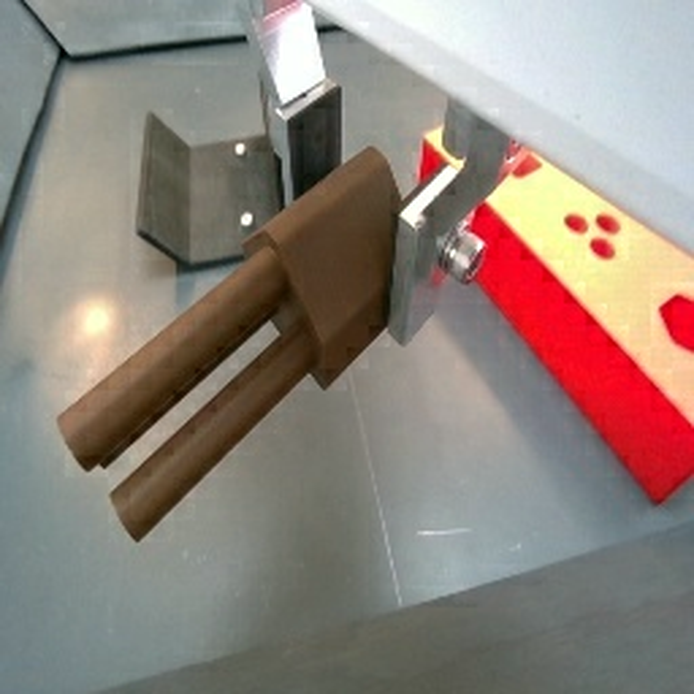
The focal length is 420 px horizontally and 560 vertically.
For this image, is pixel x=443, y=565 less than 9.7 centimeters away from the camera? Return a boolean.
False

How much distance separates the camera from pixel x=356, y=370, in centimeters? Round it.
Looks like 28 centimeters.

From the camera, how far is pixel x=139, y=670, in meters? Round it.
Its depth is about 0.20 meters.

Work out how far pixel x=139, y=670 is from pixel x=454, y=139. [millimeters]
My estimate is 217 millimeters.

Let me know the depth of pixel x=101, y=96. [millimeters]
Maybe 445 millimeters.

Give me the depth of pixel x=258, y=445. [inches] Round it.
Looks like 10 inches.

